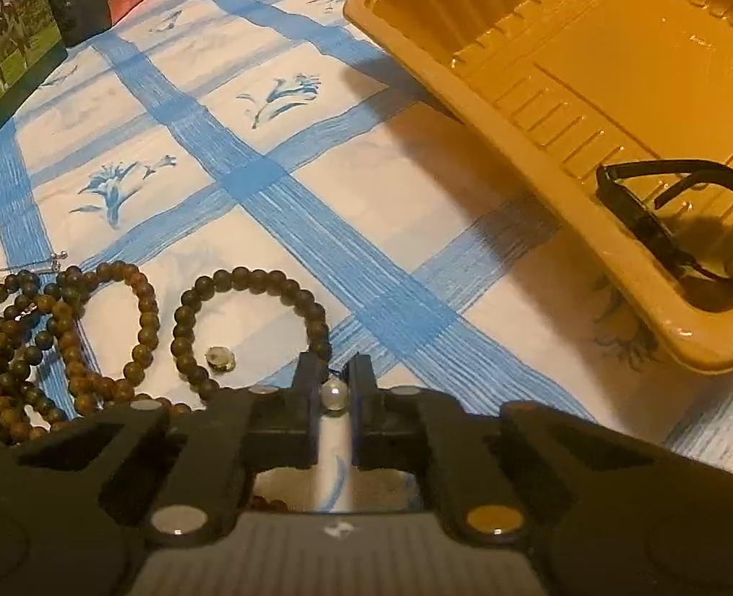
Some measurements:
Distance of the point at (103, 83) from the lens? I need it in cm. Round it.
36 cm
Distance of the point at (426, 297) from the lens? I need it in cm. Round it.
20 cm
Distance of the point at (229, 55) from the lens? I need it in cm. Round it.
35 cm
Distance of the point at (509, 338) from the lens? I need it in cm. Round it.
18 cm
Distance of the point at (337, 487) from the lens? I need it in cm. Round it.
16 cm
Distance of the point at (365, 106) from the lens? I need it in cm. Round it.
28 cm
